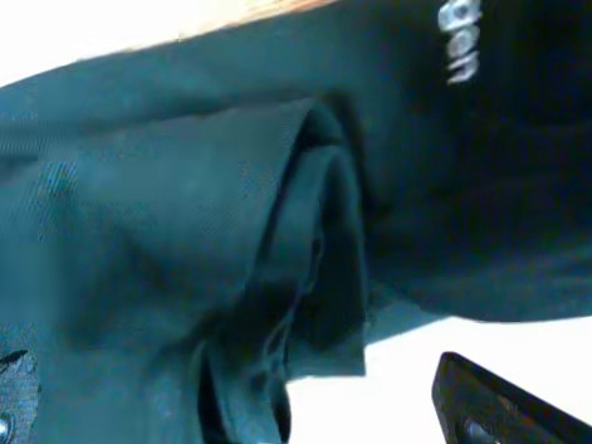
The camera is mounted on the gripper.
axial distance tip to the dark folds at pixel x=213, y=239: 3.6 centimeters
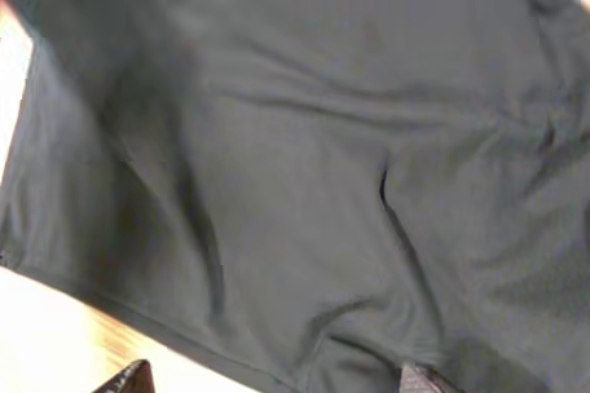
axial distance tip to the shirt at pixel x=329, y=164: 23.1 centimeters
